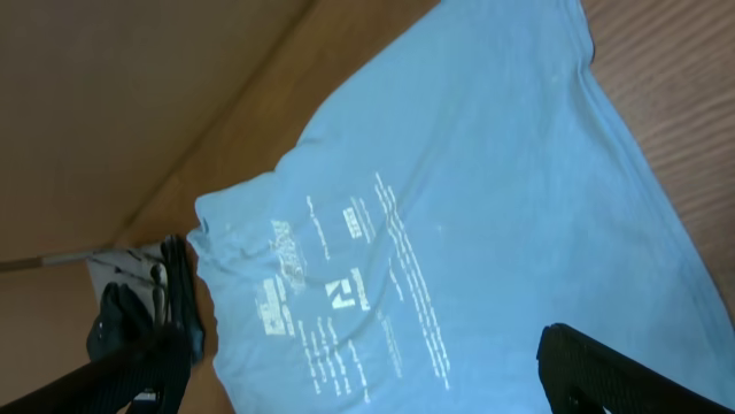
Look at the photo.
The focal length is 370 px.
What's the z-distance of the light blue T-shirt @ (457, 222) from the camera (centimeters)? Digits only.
41.0
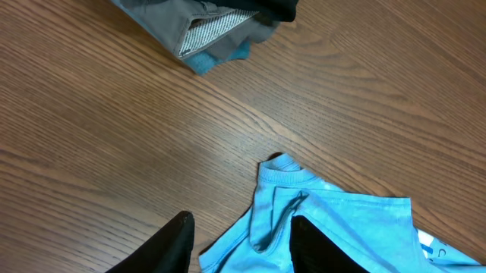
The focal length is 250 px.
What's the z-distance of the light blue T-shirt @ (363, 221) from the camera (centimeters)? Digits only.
32.3
